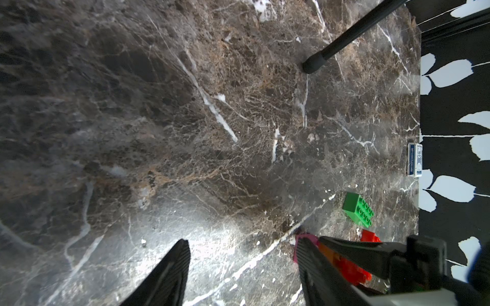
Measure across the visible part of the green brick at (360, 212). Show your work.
Physical size ≈ 6.7 cm
Endpoints: (345, 196), (371, 224)
Apparent size = √((371 − 345)² + (224 − 196)²) = 38 px
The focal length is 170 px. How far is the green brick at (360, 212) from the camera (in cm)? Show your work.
Distance = focal length × physical size / apparent size = 170 × 6.7 / 38 = 30.0 cm
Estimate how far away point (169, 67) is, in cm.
13.6
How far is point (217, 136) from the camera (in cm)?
16.0
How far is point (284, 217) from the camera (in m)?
0.212
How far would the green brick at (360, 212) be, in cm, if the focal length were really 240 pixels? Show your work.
Distance = focal length × physical size / apparent size = 240 × 6.7 / 38 = 42.3 cm
